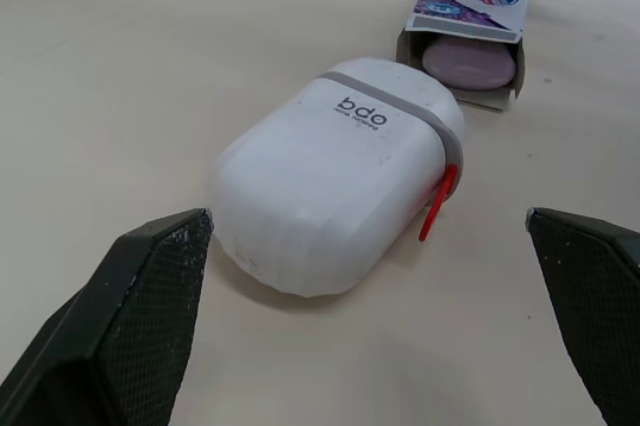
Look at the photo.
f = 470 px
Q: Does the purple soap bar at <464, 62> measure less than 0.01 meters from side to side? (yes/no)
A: no
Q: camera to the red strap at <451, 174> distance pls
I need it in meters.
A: The red strap at <451, 174> sits about 0.157 meters away.
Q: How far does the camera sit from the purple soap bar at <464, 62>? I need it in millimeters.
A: Its depth is about 223 millimeters.
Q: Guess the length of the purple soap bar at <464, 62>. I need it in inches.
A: Around 1.7 inches long.
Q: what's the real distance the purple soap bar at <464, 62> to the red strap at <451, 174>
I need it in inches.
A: 3.5 inches or so.
